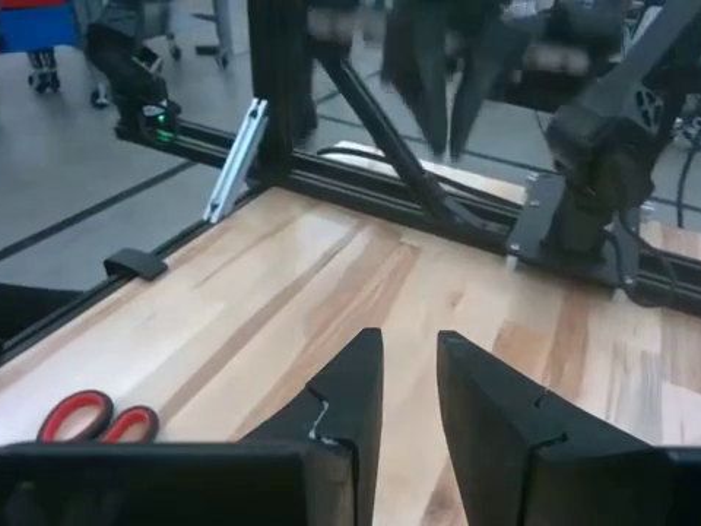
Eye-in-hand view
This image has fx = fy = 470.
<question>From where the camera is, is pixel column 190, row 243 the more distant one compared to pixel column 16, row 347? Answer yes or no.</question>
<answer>Yes</answer>
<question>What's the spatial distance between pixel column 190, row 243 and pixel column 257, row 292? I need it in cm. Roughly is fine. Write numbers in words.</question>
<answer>Eleven centimetres</answer>
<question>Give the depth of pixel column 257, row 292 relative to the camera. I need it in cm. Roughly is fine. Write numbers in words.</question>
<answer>Forty-four centimetres</answer>
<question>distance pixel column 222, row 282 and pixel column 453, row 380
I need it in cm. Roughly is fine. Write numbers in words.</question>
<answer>Thirty-eight centimetres</answer>
